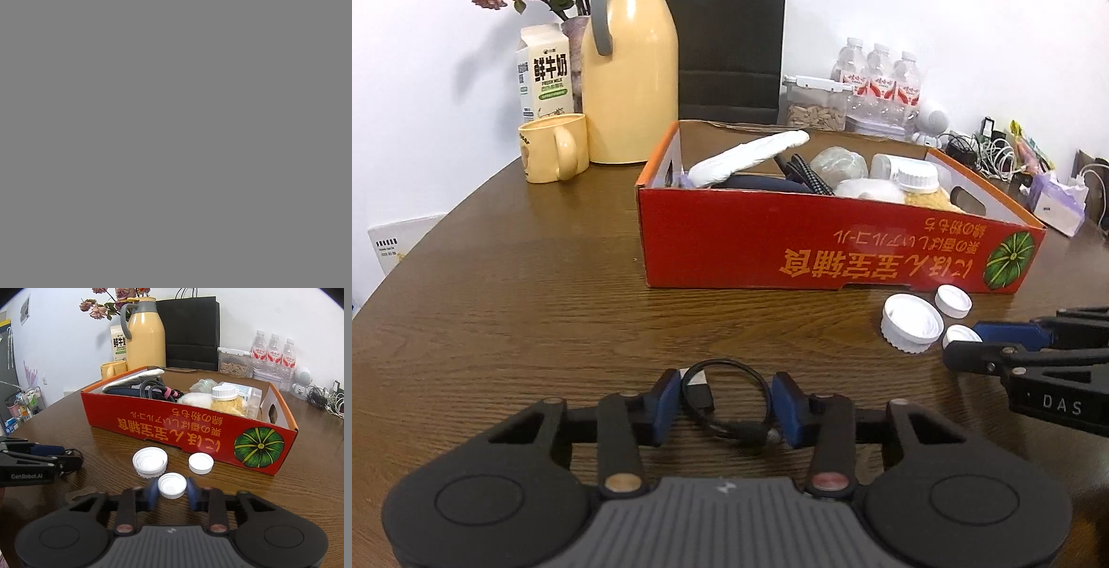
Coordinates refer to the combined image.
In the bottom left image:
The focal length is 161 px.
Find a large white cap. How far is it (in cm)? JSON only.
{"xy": [149, 461], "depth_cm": 18.2}
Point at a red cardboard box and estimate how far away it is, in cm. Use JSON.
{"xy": [172, 426], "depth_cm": 19.6}
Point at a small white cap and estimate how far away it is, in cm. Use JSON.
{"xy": [172, 485], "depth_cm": 16.0}
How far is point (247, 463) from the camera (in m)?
0.181
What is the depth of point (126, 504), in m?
0.076
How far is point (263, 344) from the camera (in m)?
0.452
